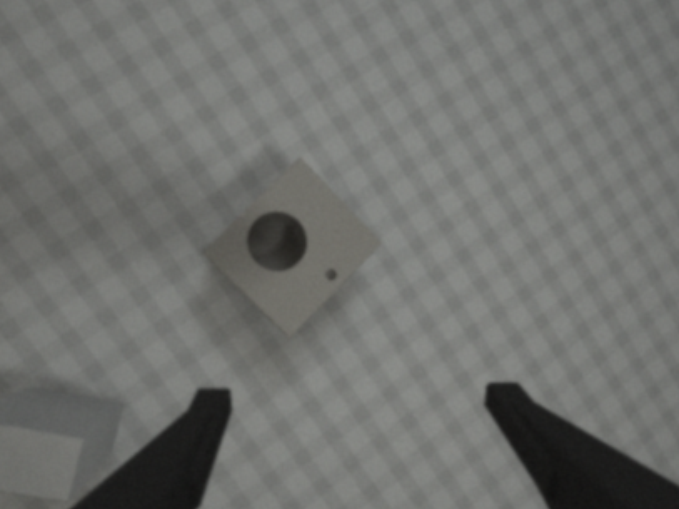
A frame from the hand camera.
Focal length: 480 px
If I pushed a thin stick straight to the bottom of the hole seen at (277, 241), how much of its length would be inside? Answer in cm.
4 centimetres
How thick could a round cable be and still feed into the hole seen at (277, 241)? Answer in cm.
4 centimetres
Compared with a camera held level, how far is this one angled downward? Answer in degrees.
77 deg
